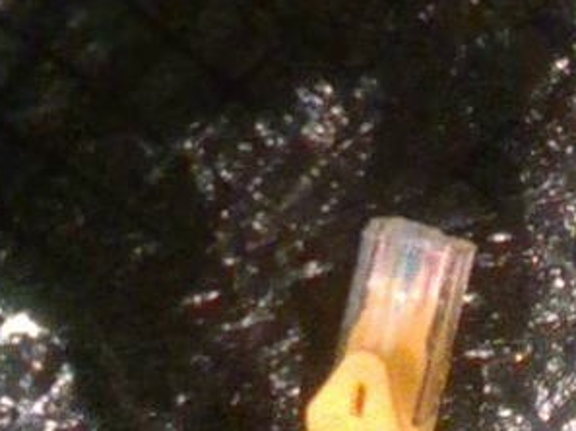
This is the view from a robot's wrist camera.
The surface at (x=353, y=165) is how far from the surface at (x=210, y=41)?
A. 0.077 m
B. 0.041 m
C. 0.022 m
C

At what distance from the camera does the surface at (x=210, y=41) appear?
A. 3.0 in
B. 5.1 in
B

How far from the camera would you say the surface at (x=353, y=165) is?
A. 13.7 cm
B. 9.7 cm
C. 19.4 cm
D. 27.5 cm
A

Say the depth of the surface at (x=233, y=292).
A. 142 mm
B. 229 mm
A

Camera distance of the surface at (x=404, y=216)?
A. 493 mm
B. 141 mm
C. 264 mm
B

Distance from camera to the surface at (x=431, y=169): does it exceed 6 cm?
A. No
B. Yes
B

